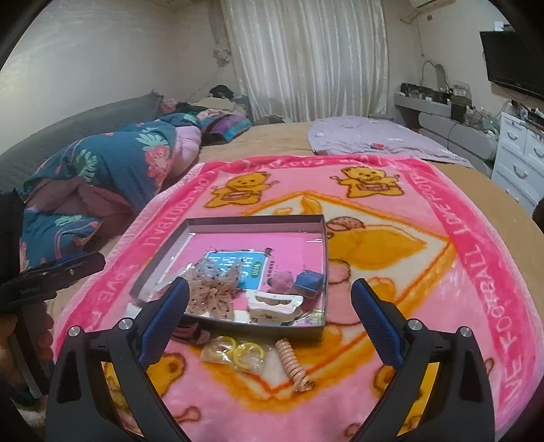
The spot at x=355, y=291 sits 108 millimetres from the camera.
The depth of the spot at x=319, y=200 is 497 millimetres.
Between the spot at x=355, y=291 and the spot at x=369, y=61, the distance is 3007 millimetres.
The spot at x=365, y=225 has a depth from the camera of 394 millimetres.
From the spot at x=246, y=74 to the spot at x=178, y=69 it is 997 millimetres.
